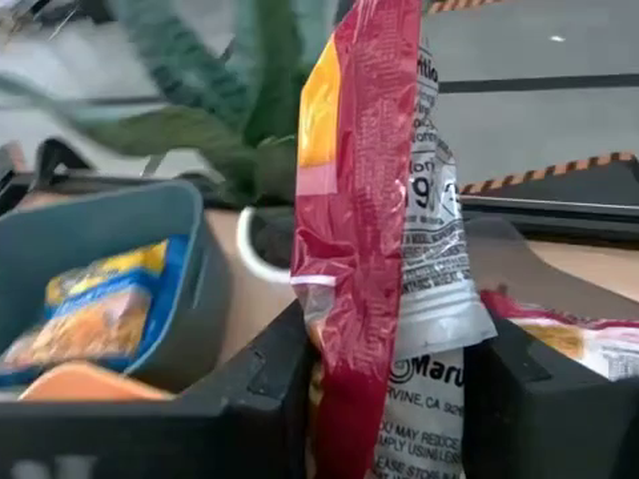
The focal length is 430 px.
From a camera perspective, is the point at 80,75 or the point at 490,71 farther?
the point at 80,75

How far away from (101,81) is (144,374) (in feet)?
8.84

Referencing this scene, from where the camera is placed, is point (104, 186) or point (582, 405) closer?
point (582, 405)

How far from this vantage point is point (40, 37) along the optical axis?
3.11 m

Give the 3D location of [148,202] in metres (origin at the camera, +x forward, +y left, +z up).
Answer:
(0.341, 0.134, 0.029)

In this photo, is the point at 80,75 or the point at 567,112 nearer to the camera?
the point at 567,112

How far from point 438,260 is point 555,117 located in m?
1.67

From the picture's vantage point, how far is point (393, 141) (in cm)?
7.1

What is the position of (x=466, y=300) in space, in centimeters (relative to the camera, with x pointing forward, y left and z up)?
(7.1, -2.5, -1.0)

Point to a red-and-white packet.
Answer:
(372, 200)

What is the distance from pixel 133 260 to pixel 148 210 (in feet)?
0.13

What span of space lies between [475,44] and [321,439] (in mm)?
2040

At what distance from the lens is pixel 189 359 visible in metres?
0.28

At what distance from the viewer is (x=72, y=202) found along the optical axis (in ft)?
1.13

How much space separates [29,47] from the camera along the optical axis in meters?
3.06

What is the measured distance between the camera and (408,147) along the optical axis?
0.07 meters

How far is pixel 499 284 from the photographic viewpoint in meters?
0.29

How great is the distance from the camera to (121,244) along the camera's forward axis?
1.217 feet
